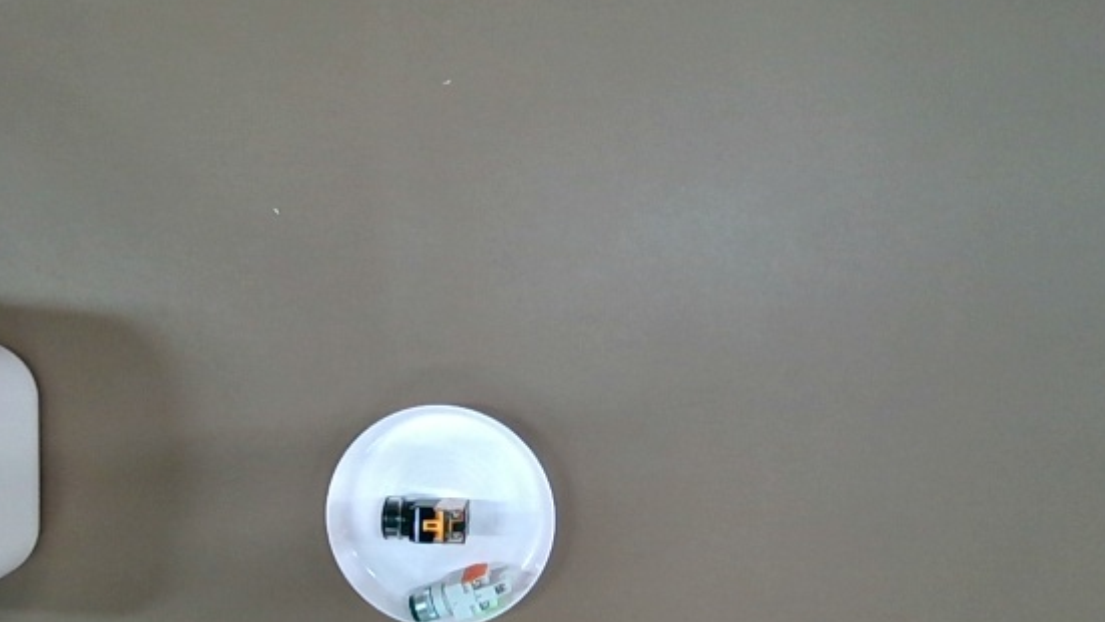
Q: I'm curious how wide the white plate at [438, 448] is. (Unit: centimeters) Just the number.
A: 18
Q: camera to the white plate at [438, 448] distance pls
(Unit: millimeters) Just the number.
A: 630
